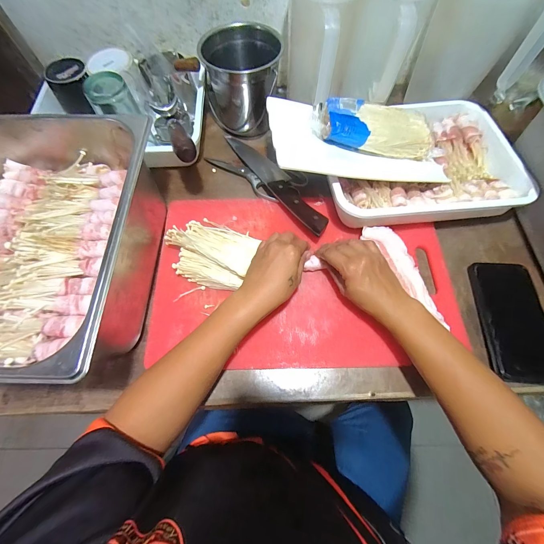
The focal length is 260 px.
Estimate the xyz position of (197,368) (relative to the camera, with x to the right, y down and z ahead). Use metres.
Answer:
(-0.079, 0.103, 0.283)

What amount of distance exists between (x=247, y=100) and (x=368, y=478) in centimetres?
66.6

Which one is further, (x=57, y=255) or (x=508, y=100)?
(x=508, y=100)

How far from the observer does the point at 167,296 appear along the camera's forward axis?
0.389 metres

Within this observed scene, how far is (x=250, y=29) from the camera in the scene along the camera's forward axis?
426mm

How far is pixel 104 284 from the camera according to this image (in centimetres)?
25.5

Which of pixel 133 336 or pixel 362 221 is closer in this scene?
pixel 133 336

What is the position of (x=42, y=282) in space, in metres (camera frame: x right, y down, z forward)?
(-0.261, 0.012, 0.301)

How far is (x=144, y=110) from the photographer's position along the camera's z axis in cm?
50.2

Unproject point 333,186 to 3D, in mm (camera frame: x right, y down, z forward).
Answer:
(90, -124, 384)

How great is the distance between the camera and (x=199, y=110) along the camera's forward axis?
0.462m

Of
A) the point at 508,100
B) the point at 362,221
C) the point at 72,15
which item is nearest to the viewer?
the point at 362,221

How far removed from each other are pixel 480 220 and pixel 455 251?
7.3 centimetres

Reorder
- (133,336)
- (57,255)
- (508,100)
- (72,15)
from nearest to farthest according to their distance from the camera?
(57,255) < (133,336) < (72,15) < (508,100)

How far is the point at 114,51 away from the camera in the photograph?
45.1 cm

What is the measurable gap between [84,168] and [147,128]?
0.125m

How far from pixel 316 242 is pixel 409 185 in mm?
184

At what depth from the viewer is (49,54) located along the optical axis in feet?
1.626

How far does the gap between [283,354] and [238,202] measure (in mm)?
260

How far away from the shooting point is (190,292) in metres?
0.391

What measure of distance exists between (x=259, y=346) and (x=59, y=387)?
27.4cm

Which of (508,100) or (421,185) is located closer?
(421,185)

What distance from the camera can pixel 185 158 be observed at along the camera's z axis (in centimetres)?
37.0
